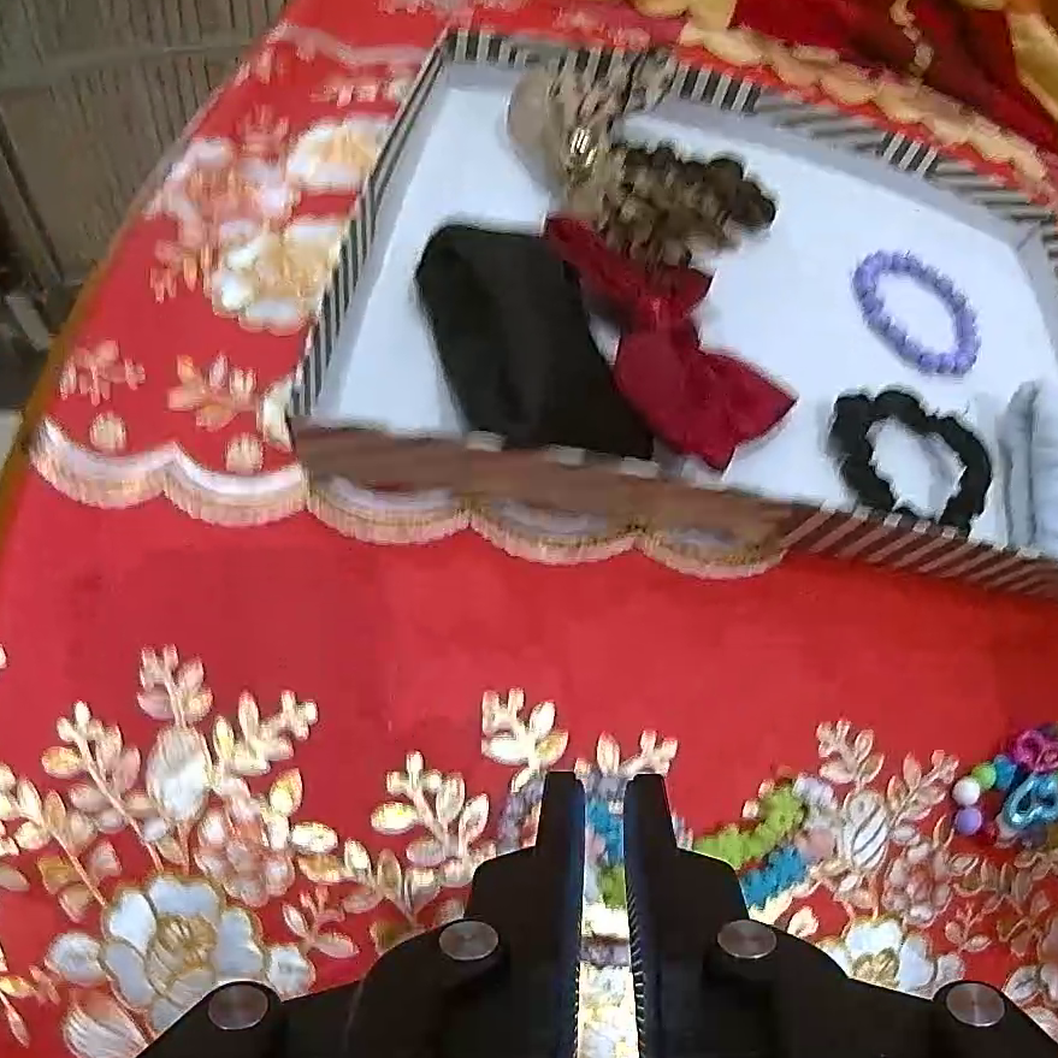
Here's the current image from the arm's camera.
> Which way should the wrist camera pan, right or left, to bring the red bow to the middle of the image? Format: JSON
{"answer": "right"}
> Which side of the black scrunchie, left or right in the camera view, faces away from the red bow? Format: JSON
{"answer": "right"}
